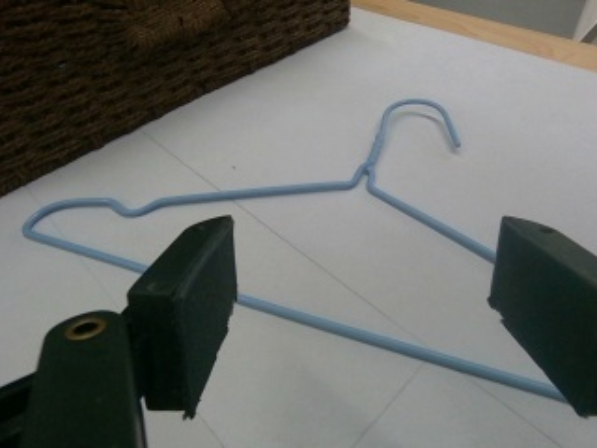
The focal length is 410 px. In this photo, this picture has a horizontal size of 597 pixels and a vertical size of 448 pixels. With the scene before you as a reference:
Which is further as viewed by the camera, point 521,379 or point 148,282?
point 521,379

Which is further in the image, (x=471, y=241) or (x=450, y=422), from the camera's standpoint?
(x=471, y=241)

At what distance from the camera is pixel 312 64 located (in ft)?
1.27

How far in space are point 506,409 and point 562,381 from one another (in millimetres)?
105

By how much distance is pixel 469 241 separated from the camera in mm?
223

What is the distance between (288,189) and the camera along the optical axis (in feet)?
0.88

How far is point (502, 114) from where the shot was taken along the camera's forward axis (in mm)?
300

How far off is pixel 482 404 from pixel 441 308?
47 mm

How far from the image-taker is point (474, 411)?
0.17 m

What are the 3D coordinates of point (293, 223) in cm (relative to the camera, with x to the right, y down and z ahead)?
(-0.2, -0.1, 25.2)

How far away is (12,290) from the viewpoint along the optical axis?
243 millimetres

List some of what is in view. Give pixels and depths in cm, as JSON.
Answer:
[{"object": "basket", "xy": [120, 64], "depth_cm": 31.1}]

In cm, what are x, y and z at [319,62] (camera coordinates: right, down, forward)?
(2.1, -15.5, 38.7)

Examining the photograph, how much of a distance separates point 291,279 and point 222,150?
133 mm

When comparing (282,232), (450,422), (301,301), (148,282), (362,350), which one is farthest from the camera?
(282,232)

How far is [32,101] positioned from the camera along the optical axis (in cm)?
28.7

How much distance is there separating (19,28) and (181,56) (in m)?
0.11

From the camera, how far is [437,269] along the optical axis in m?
0.21
